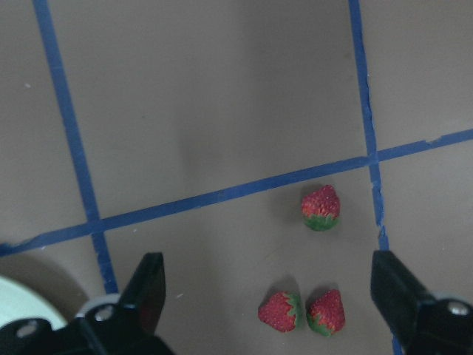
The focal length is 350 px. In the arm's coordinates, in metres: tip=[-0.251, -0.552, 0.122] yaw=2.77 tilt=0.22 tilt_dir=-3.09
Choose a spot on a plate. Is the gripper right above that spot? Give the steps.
Plate: pixel (20, 302)
Going straight down, the gripper lands at: (228, 205)
Error right in the picture ≈ -0.155 m
Error up in the picture ≈ -0.060 m
Picture right, in the arm's axes = (cos(yaw), sin(yaw)) = (cos(2.77), sin(2.77)) = (-0.932, 0.363)
Picture up, in the arm's axes = (-sin(yaw), cos(yaw)) = (-0.363, -0.932)
Move = error right × picture right + error up × picture up = -0.155 × (-0.932, 0.363) + (-0.060) × (-0.363, -0.932) = (0.166, 0.000) m
Goal = tip + move = (-0.251, -0.552) + (0.166, 0.000) = (-0.085, -0.552) m
Distance to move = √(0.166² + 0.000²) = 0.166 m
Lined up (within 0.02 m)? 0.166 ≥ 0.02, so no
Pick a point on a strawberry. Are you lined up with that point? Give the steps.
Strawberry: pixel (281, 313)
Going straight down, the gripper lands at: (228, 205)
Error right in the picture ≈ 0.038 m
Error up in the picture ≈ -0.085 m
Picture right, in the arm's axes = (cos(yaw), sin(yaw)) = (cos(2.77), sin(2.77)) = (-0.932, 0.363)
Picture up, in the arm's axes = (-sin(yaw), cos(yaw)) = (-0.363, -0.932)
Move = error right × picture right + error up × picture up = 0.038 × (-0.932, 0.363) + (-0.085) × (-0.363, -0.932) = (-0.005, 0.093) m
Goal = tip + move = (-0.251, -0.552) + (-0.005, 0.093) = (-0.256, -0.459) m
Distance to move = √((-0.005)² + 0.093²) = 0.093 m
Lined up (within 0.02 m)? 0.093 ≥ 0.02, so no
